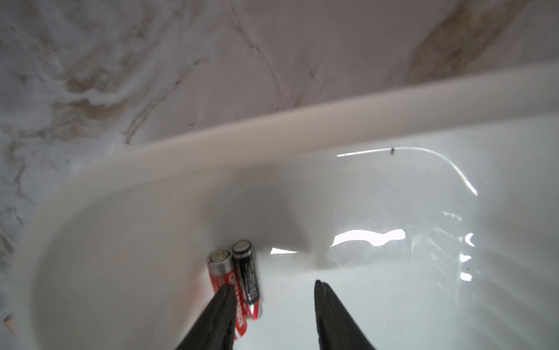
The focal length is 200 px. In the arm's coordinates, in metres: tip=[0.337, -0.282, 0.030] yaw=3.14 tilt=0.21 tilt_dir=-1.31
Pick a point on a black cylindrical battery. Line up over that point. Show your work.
Black cylindrical battery: at (248, 272)
Spot straight below the gripper: (278, 269)
Gap right in the image ~ -0.015 m
Gap up in the image ~ 0.003 m
Image right, in the arm's axes = (cos(yaw), sin(yaw)) = (cos(3.14), sin(3.14)) = (-1.000, 0.002)
Image up, in the arm's axes = (-sin(yaw), cos(yaw)) = (-0.002, -1.000)
Move = gap right * image right + gap up * image up = -0.015 * (-1.000, 0.002) + 0.003 * (-0.002, -1.000) = (0.015, -0.003) m
Goal = tip + move = (0.337, -0.282) + (0.015, -0.003) = (0.352, -0.285) m
Length of the move = sqrt(0.015**2 + (-0.003)**2) = 0.015 m
Lined up before moving (within 0.02 m)? 0.015 < 0.02, so yes
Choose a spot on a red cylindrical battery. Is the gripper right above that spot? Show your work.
Red cylindrical battery: at (221, 270)
Spot straight below the gripper: (278, 269)
Gap right in the image ~ -0.029 m
Gap up in the image ~ 0.006 m
Image right, in the arm's axes = (cos(yaw), sin(yaw)) = (cos(3.14), sin(3.14)) = (-1.000, 0.002)
Image up, in the arm's axes = (-sin(yaw), cos(yaw)) = (-0.002, -1.000)
Move = gap right * image right + gap up * image up = -0.029 * (-1.000, 0.002) + 0.006 * (-0.002, -1.000) = (0.029, -0.006) m
Goal = tip + move = (0.337, -0.282) + (0.029, -0.006) = (0.366, -0.288) m
Length of the move = sqrt(0.029**2 + (-0.006)**2) = 0.030 m
Lined up (within 0.02 m)? 0.030 >= 0.02, so no
